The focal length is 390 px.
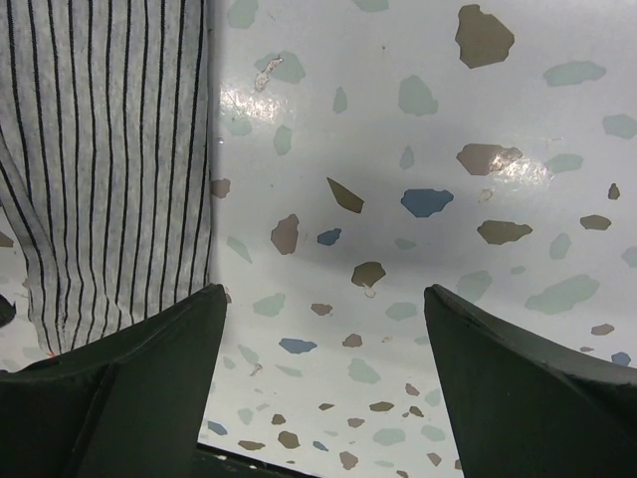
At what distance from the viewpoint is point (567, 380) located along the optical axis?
61mm

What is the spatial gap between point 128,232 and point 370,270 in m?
0.112

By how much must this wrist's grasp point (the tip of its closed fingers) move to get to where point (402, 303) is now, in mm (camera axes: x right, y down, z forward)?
(36, 8, 28)

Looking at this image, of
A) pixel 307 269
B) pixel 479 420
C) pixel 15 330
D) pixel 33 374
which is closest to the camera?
pixel 33 374

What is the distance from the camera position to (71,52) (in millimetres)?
142

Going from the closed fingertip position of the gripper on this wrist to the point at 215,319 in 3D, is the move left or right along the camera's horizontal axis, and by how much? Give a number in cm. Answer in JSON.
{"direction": "left", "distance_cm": 3.7}

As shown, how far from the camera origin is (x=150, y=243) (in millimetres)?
180

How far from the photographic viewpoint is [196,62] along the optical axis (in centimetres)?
13.7

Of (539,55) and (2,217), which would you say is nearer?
(539,55)

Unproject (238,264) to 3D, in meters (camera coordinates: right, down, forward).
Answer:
(-0.041, 0.009, 0.182)

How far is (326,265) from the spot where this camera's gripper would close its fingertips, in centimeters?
2.6

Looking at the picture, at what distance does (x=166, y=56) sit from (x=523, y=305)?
17.1 centimetres

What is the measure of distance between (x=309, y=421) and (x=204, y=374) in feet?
0.442

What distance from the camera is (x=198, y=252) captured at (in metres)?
0.182

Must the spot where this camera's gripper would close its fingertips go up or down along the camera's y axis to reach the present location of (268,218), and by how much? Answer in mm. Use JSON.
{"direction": "up", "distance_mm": 29}

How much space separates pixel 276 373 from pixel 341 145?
0.449 ft

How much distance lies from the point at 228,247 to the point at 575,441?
14.7 cm

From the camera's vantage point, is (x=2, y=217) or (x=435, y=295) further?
(x=2, y=217)

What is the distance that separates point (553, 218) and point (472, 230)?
2.9 centimetres

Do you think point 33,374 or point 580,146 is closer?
point 33,374

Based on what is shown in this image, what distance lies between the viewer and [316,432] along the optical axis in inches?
9.55

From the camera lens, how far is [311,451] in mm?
256

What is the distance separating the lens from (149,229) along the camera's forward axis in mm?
177

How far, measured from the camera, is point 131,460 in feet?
0.260

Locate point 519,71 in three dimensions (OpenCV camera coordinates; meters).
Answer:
(0.060, -0.054, 0.121)

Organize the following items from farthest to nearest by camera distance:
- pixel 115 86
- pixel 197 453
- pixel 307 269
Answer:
pixel 197 453 → pixel 307 269 → pixel 115 86

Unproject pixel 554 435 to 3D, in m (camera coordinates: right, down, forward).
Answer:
(0.038, 0.032, 0.064)
